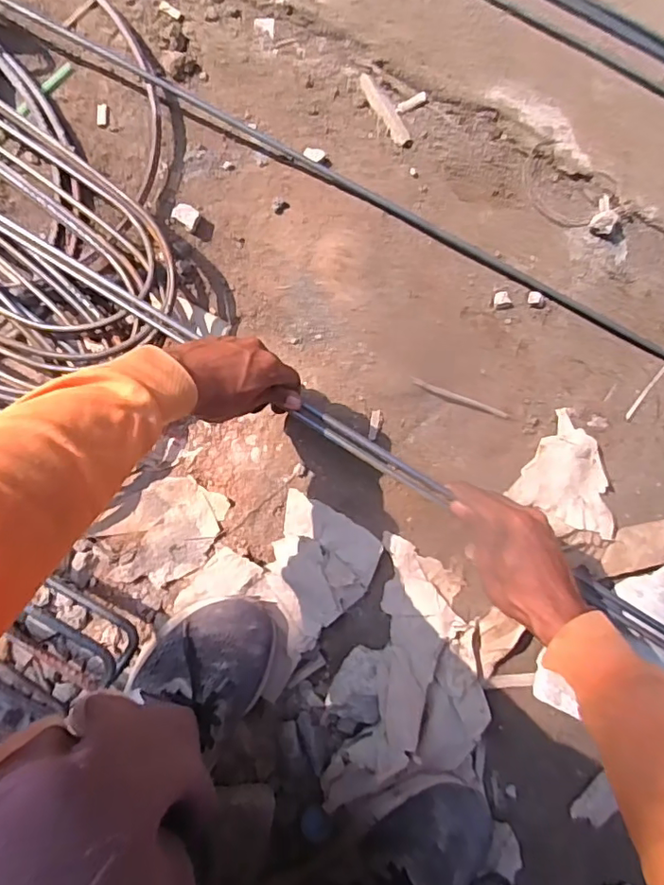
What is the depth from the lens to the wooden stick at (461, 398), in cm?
59.1
